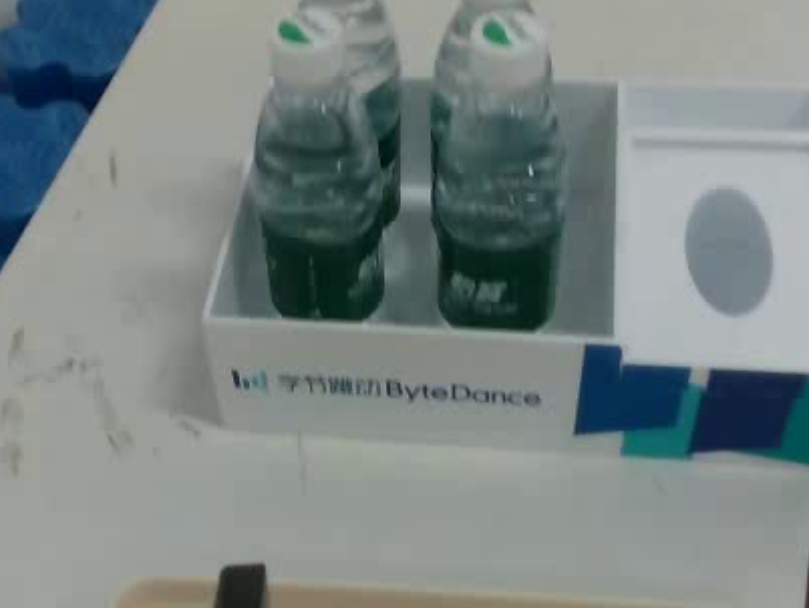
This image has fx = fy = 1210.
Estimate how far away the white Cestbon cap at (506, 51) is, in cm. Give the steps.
Real span ≈ 3.1 cm
Edge pixels: (471, 51), (548, 51)
Span in the image = 548 - 471 = 77 px
Distance = focal length · real span / span in the image = 1210 · 3.1 / 77 = 48.7 cm
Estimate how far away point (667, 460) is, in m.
0.600
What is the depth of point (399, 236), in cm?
70.1
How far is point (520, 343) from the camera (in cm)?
55.1
